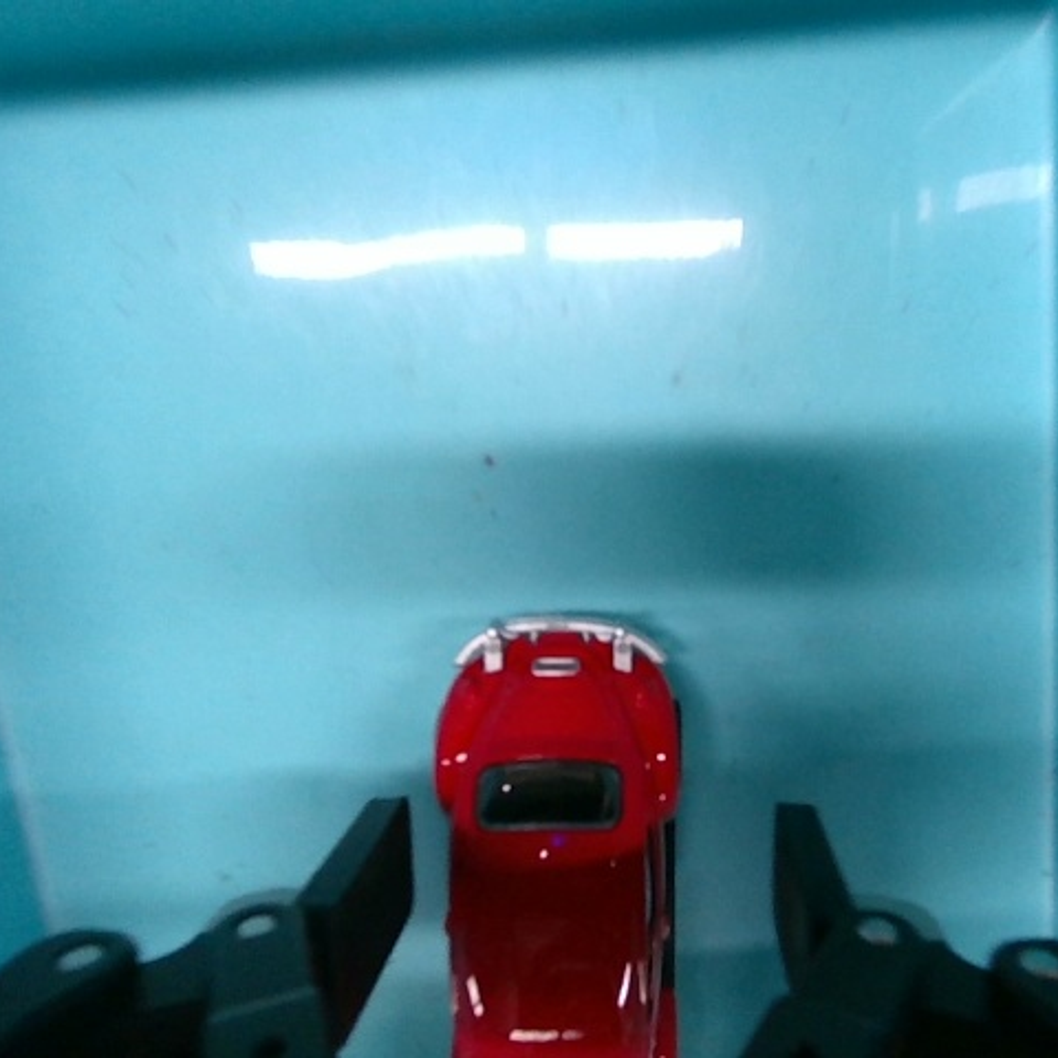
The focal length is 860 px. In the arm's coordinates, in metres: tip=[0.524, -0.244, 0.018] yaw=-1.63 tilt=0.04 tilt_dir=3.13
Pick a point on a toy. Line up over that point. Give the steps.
Toy: pixel (554, 847)
Spot straight below the gripper: (597, 842)
Error right in the picture ≈ -0.005 m
Error up in the picture ≈ 0.013 m
Picture right, in the arm's axes = (cos(yaw), sin(yaw)) = (cos(-1.63), sin(-1.63)) = (-0.059, -0.998)
Picture up, in the arm's axes = (-sin(yaw), cos(yaw)) = (0.998, -0.059)
Move = error right · picture right + error up · picture up = -0.005 · (-0.059, -0.998) + 0.013 · (0.998, -0.059) = (0.013, 0.004) m
New position = tip + move = (0.524, -0.244) + (0.013, 0.004) = (0.537, -0.240) m
Length of the move = √(0.013² + 0.004²) = 0.014 m
Lined up before the move (within 0.02 m)? 0.014 < 0.02, so yes
